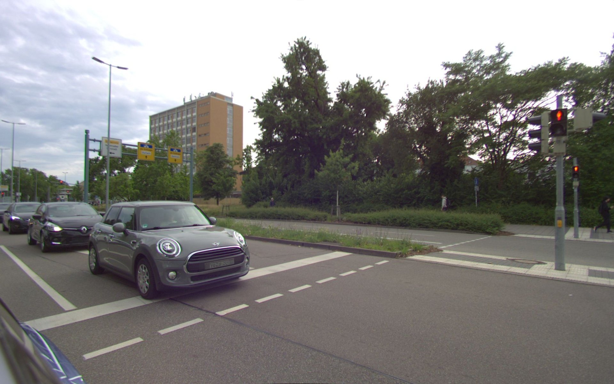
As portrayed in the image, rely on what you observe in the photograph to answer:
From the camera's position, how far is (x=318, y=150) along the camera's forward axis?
34.3 metres

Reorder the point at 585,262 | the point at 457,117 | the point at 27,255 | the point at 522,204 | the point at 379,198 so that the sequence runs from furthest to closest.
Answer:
the point at 379,198, the point at 457,117, the point at 522,204, the point at 27,255, the point at 585,262

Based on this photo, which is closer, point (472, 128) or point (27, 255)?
point (27, 255)

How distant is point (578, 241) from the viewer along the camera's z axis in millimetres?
12714

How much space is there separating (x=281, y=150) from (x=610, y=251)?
27144mm

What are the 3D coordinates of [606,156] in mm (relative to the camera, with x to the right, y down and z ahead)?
(17961, -1980, 18837)

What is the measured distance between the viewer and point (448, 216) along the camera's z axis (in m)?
17.2

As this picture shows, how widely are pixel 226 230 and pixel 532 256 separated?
7.59 meters

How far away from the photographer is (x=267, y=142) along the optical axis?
31.7 m

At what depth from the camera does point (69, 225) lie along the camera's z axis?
30.6ft

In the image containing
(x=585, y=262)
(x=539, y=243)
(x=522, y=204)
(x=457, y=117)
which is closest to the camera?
(x=585, y=262)

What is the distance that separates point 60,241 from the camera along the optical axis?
910 centimetres

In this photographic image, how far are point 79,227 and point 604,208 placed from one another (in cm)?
2215

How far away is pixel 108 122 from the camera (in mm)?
25808

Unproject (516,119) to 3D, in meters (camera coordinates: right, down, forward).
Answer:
(16.19, -5.21, 24.07)

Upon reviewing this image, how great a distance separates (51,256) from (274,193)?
3479 centimetres

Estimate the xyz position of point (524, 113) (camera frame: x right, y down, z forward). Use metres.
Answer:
(15.90, -5.35, 22.82)

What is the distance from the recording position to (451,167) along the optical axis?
26.3 metres

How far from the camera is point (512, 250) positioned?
9230 mm

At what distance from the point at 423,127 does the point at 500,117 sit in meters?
5.40

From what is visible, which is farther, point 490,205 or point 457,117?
point 457,117

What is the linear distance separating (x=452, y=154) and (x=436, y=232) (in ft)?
34.7

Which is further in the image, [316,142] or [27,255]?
[316,142]
